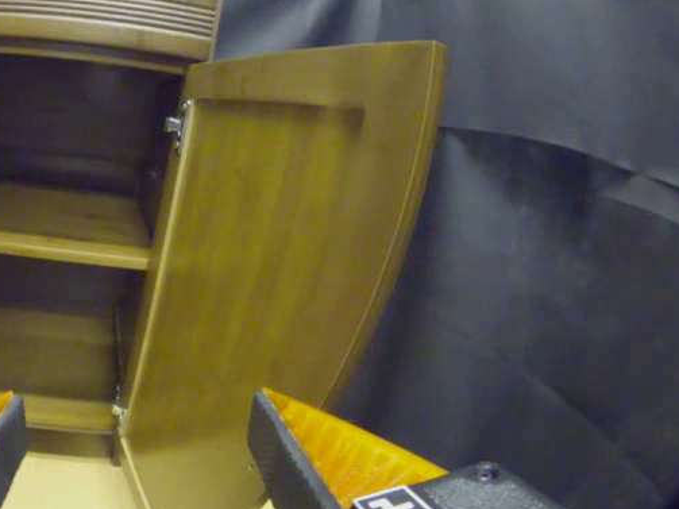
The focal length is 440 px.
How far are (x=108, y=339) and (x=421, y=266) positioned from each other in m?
0.674

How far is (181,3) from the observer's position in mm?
317

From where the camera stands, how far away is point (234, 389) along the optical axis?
0.264m

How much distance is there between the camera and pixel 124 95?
614 millimetres

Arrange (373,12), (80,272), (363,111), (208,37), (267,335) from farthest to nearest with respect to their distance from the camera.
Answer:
(373,12), (80,272), (208,37), (267,335), (363,111)

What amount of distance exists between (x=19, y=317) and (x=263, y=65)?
703 mm

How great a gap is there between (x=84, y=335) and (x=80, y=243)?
0.378 metres

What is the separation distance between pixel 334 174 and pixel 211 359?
18.3 centimetres

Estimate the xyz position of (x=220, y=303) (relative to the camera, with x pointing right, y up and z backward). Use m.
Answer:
(-0.081, -0.038, -0.289)

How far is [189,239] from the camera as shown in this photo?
0.342m

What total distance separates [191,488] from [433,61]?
0.369 meters

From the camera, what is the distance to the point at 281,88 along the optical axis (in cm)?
23.2

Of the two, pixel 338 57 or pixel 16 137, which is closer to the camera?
pixel 338 57

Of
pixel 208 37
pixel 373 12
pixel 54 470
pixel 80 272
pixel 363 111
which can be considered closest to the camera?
pixel 363 111

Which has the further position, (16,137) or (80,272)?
(80,272)

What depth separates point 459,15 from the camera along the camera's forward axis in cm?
82.2

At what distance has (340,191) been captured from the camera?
0.195m

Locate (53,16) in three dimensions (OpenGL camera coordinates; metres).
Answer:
(-0.219, 0.239, -0.258)

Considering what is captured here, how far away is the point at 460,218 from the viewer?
875 millimetres

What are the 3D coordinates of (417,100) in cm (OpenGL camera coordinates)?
(3.5, 6.4, -15.8)

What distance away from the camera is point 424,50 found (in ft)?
0.500

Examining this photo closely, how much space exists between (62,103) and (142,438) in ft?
1.967
